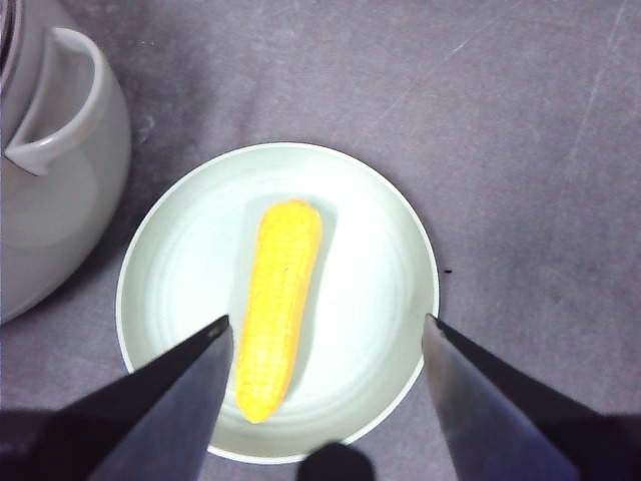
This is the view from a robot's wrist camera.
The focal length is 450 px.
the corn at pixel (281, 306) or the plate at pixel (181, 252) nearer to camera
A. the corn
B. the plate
A
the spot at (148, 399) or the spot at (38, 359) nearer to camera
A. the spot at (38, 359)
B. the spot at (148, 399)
B
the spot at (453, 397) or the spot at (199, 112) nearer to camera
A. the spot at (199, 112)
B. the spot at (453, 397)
B
